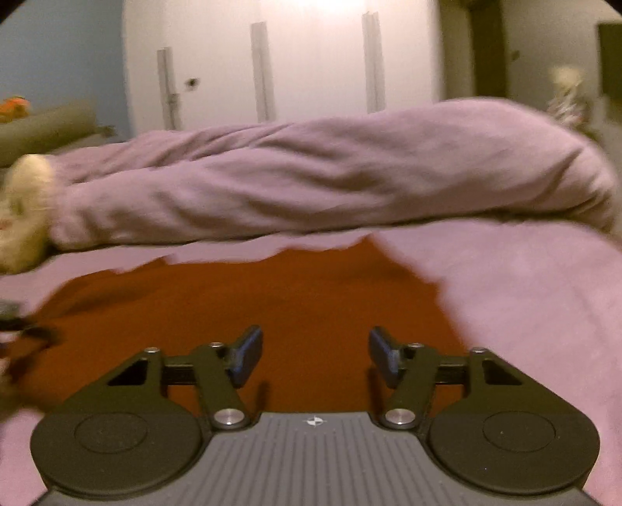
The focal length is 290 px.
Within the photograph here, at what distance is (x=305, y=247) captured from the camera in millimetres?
360

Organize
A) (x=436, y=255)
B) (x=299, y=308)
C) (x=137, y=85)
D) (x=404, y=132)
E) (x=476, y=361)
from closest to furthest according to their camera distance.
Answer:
(x=476, y=361) → (x=299, y=308) → (x=436, y=255) → (x=404, y=132) → (x=137, y=85)

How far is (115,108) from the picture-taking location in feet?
5.503

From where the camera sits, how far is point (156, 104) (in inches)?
72.80

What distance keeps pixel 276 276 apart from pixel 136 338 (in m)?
0.163

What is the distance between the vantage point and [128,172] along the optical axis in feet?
1.594

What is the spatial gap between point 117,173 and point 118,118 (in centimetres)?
198.8

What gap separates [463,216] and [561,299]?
0.213 metres

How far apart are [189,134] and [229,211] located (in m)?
0.333

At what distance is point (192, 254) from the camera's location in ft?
1.338

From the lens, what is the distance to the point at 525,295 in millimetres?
249

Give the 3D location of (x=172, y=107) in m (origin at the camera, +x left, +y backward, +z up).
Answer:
(1.148, -1.869, 1.246)

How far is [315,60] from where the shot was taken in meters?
1.657

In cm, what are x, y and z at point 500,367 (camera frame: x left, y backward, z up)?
(-5.7, -7.2, -3.2)

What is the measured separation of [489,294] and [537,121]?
0.374 meters

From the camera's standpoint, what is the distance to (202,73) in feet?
5.657

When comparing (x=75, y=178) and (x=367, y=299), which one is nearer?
(x=367, y=299)

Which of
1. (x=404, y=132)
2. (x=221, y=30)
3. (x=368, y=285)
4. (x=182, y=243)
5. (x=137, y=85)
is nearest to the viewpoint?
(x=368, y=285)

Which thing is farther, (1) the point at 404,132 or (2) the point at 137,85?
(2) the point at 137,85

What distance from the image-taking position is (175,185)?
0.441 m

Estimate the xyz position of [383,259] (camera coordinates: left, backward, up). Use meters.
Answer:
(-0.074, -0.309, 0.005)

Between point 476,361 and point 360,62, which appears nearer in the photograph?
point 476,361

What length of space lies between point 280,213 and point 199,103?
203.0 cm
